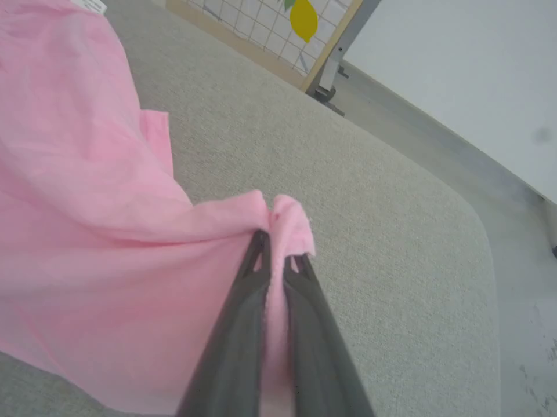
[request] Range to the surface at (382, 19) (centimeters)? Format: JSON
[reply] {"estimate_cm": 83}
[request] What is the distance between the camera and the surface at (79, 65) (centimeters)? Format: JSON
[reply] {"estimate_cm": 18}
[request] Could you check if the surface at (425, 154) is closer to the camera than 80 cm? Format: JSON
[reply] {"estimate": false}
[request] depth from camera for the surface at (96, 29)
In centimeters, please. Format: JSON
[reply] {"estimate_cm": 21}
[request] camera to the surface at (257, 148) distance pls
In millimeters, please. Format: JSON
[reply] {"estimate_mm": 287}
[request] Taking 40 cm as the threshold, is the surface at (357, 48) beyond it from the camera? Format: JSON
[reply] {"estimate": true}
